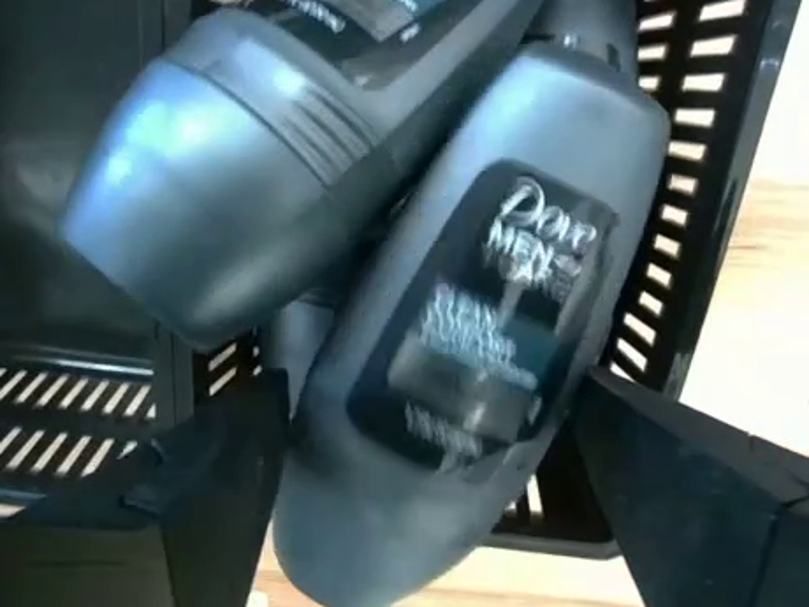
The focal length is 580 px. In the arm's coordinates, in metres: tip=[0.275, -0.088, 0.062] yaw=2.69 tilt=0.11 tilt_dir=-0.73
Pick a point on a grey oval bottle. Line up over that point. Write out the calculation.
Grey oval bottle: pixel (454, 340)
Spot straight below the gripper: (443, 400)
Error right in the picture ≈ 0.002 m
Error up in the picture ≈ 0.020 m
Picture right, in the arm's axes = (cos(yaw), sin(yaw)) = (cos(2.69), sin(2.69)) = (-0.900, 0.436)
Picture up, in the arm's axes = (-sin(yaw), cos(yaw)) = (-0.436, -0.900)
Move = error right * picture right + error up * picture up = 0.002 * (-0.900, 0.436) + 0.020 * (-0.436, -0.900) = (-0.011, -0.017) m
New position = tip + move = (0.275, -0.088) + (-0.011, -0.017) = (0.264, -0.105) m
Distance to move = sqrt((-0.011)^2 + (-0.017)^2) = 0.02025 m
Lined up before the move (within 0.02 m)? 0.02025 >= 0.02, so no
